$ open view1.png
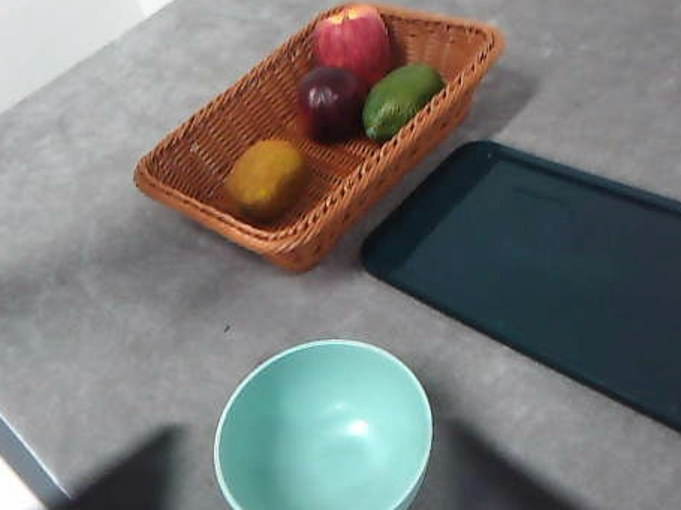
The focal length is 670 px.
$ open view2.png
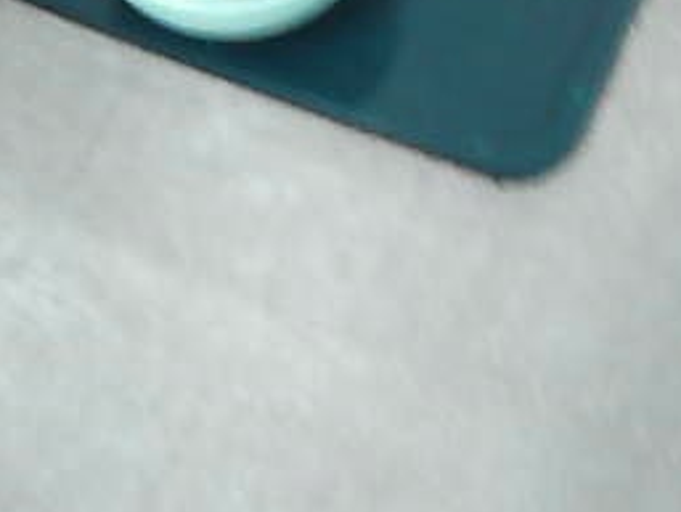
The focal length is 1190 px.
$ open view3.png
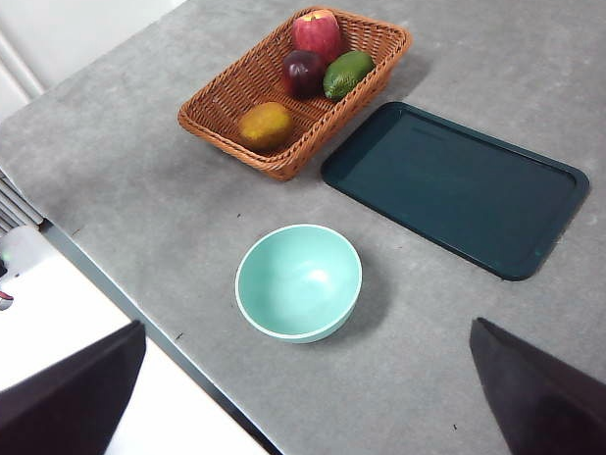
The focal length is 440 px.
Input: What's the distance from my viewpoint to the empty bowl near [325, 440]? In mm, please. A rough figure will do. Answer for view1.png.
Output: 409 mm
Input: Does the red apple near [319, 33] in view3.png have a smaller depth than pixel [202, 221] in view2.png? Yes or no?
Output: No
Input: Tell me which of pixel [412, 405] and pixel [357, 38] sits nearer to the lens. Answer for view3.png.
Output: Pixel [412, 405]
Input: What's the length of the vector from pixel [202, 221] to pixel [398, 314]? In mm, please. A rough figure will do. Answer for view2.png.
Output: 78 mm
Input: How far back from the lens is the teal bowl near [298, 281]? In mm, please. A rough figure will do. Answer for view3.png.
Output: 463 mm
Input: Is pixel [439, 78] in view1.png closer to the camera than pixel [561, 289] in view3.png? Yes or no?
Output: No
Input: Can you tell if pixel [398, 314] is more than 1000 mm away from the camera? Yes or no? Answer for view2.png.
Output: No
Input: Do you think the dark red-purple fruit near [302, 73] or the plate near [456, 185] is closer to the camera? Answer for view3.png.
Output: The plate
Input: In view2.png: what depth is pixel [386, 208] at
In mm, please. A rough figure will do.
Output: 427 mm
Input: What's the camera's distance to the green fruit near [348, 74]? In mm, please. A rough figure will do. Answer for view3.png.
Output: 560 mm
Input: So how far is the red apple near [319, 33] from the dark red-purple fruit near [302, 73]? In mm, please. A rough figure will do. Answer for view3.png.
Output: 68 mm
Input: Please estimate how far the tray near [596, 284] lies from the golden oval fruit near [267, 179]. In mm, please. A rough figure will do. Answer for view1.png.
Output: 244 mm
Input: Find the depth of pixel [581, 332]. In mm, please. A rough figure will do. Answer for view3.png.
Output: 389 mm
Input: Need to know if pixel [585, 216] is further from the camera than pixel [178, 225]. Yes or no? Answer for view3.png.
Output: No
